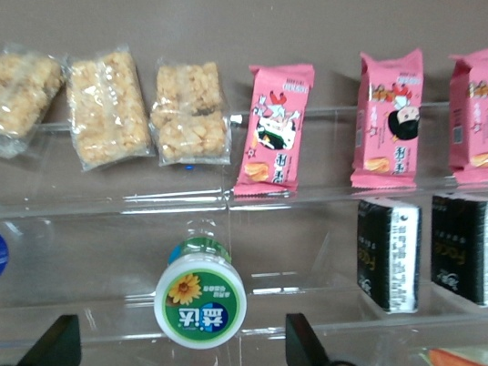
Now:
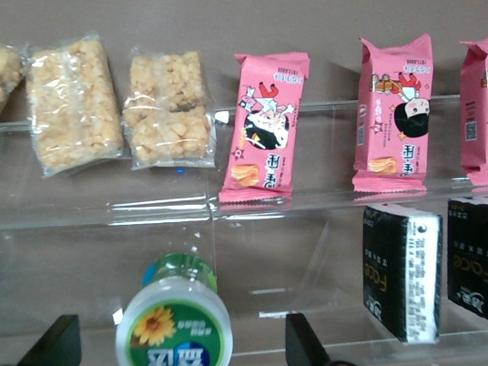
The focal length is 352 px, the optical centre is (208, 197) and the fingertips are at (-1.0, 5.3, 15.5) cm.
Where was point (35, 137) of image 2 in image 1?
[75, 136]
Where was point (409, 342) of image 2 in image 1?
[392, 312]
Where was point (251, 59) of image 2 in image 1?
[263, 71]
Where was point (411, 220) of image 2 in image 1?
[394, 210]
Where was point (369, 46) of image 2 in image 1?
[367, 60]
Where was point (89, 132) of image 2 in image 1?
[122, 133]
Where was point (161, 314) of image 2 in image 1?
[190, 280]
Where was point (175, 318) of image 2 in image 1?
[201, 283]
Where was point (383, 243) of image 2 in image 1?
[373, 230]
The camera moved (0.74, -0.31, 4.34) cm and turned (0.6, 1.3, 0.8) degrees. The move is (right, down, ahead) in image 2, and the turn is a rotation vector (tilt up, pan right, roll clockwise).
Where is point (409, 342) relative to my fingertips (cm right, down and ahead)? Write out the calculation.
Match in image 1: (392, 312)
Lens distortion: small
With the camera's turn undone = (392, 312) rotated by (-0.6, -1.3, -0.8) degrees = (384, 312)
Parallax in y = 312 - 342 = -30 px
Pixels from centre = 312 - 197 = 115 px
Depth = (focal length * move down - pixels from centre * move ahead) / parallax = (352 * (-0.31) - 115 * 4.34) / (-30) = (-109.12 - 499.1) / (-30) = -608.22 / (-30) = 20.3 cm
Right of the camera: about 11.8 cm
Down from the camera: about 8.5 cm
Offset = (right, down, depth) - fingertips = (11.8, 8.5, 20.3) - (-1.0, 5.3, 15.5) = (12.8, 3.2, 4.8) cm
Between the fingers? no
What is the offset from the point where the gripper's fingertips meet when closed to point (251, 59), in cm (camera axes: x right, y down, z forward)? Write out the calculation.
Match in image 1: (263, 71)
Lens distortion: small
With the camera's turn undone = (263, 71) rotated by (-0.6, -1.3, -0.8) degrees = (253, 75)
Parallax in y = 75 - 59 = 16 px
Pixels from centre = 75 - 197 = -122 px
Depth = (focal length * move down - pixels from centre * move ahead) / parallax = (352 * (-0.31) - (-122) * 4.34) / 16 = (-109.12 - (-529.48)) / 16 = 420.36 / 16 = 26.3 cm
Right of the camera = (x - centre x) * depth / focal length = (251 - 208) * 26.3 / 352 = 3.2 cm
Down from the camera = (y - centre y) * depth / focal length = (59 - 197) * 26.3 / 352 = -10.3 cm
Offset = (right, down, depth) - fingertips = (3.2, -10.3, 26.3) - (-1.0, 5.3, 15.5) = (4.2, -15.6, 10.8) cm
Between the fingers? no
